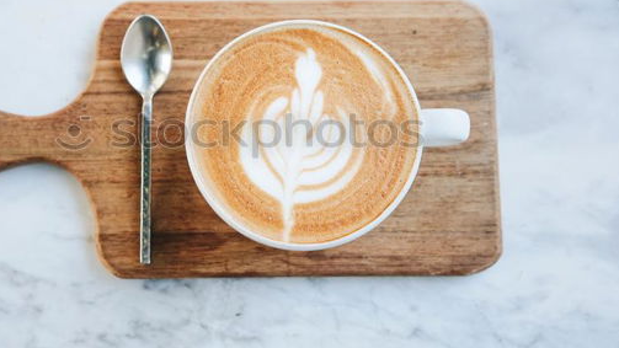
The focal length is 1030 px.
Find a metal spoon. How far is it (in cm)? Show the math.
Pixel: (145, 83)
Endpoints: (145, 16), (145, 262)
Span in the image = 262 − 16 = 246 px
True span ≈ 13.4 cm
Depth = focal length × true span ÷ span in the image = 1030 × 13.4 ÷ 246 = 56.1 cm
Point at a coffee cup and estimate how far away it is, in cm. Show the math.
Pixel: (308, 133)
Endpoints: (187, 135), (468, 133)
Span in the image = √((468 − 187)² + (135 − 133)²) = 281 px
True span ≈ 13.9 cm
Depth = focal length × true span ÷ span in the image = 1030 × 13.9 ÷ 281 = 51.0 cm
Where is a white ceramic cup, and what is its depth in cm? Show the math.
Pixel: (428, 138)
Endpoints: (187, 162), (468, 121)
Span in the image = √((468 − 187)² + (162 − 121)²) = 284 px
True span ≈ 13.9 cm
Depth = focal length × true span ÷ span in the image = 1030 × 13.9 ÷ 284 = 50.4 cm
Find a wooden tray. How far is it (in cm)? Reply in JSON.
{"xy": [179, 207], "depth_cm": 55.9}
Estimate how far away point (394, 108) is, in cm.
51.5
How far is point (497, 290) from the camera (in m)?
0.583
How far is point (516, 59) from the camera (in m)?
0.599
